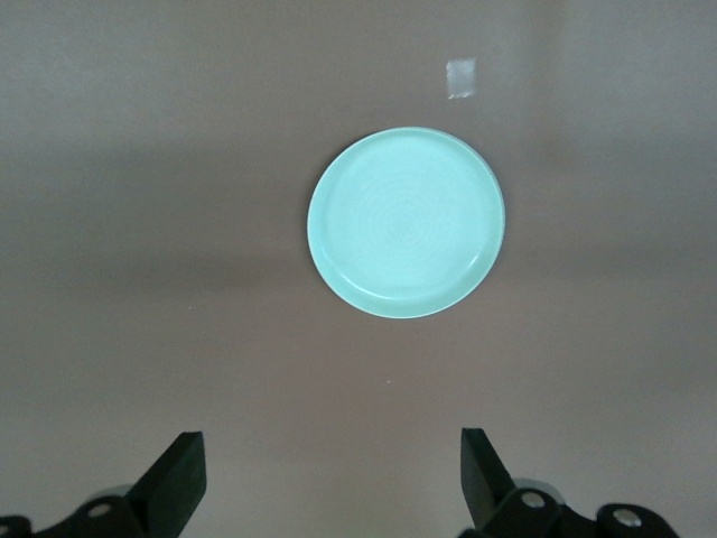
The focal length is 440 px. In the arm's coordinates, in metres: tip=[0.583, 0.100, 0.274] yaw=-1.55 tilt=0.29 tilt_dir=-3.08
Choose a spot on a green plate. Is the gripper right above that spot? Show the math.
Green plate: pixel (407, 212)
Going straight down, the gripper lands at: (346, 232)
Gap right in the picture: about 0.059 m
Gap up in the picture: about 0.018 m
Picture right, in the arm's axes = (cos(yaw), sin(yaw)) = (cos(-1.55), sin(-1.55)) = (0.021, -1.000)
Picture up, in the arm's axes = (-sin(yaw), cos(yaw)) = (1.000, 0.021)
Move = gap right * picture right + gap up * picture up = 0.059 * (0.021, -1.000) + 0.018 * (1.000, 0.021) = (0.019, -0.059) m
New position = tip + move = (0.583, 0.100) + (0.019, -0.059) = (0.602, 0.041) m
Distance to move = sqrt(0.019^2 + (-0.059)^2) = 0.062 m
Lined up (within 0.02 m)? 0.062 >= 0.02, so no
